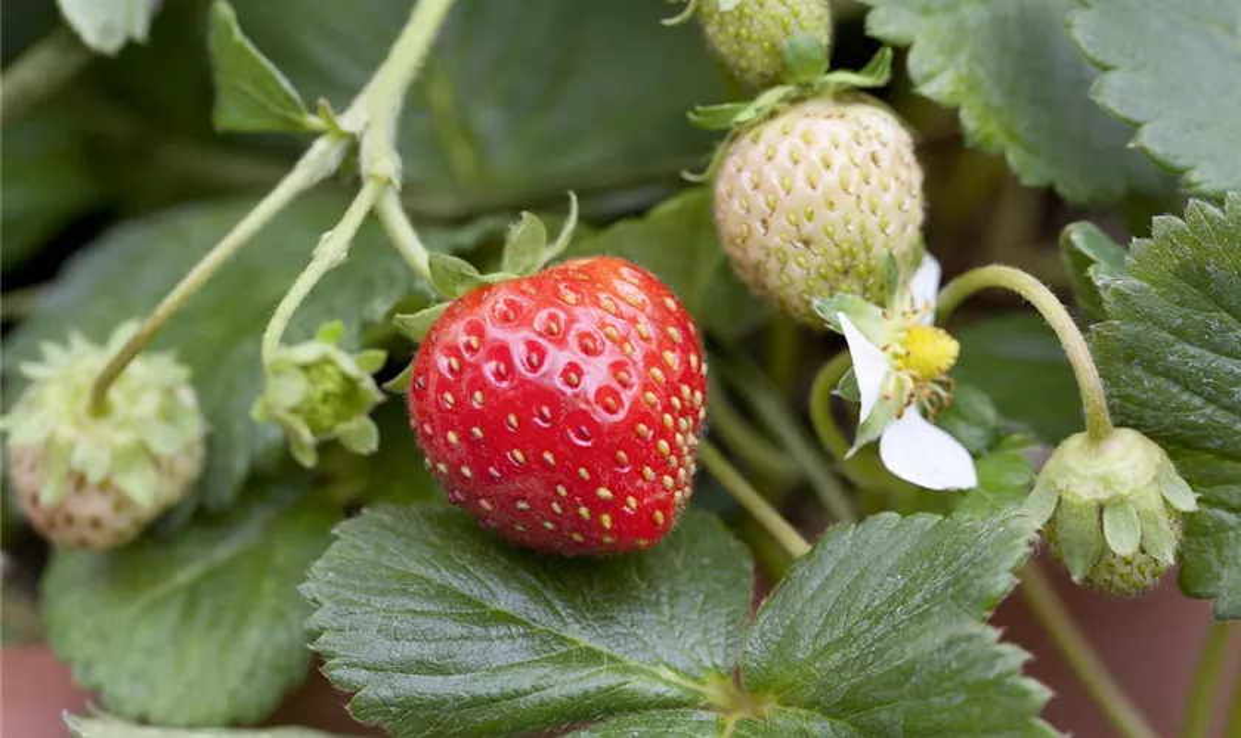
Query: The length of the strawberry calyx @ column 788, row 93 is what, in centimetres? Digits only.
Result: 2.5
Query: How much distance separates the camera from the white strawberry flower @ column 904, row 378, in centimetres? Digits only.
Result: 18.7
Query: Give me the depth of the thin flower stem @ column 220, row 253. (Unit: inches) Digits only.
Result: 7.7
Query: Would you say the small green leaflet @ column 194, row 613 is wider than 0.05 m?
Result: No
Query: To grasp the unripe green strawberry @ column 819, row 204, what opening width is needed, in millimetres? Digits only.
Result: 21
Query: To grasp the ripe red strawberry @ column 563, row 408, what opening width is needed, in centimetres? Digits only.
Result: 2.9
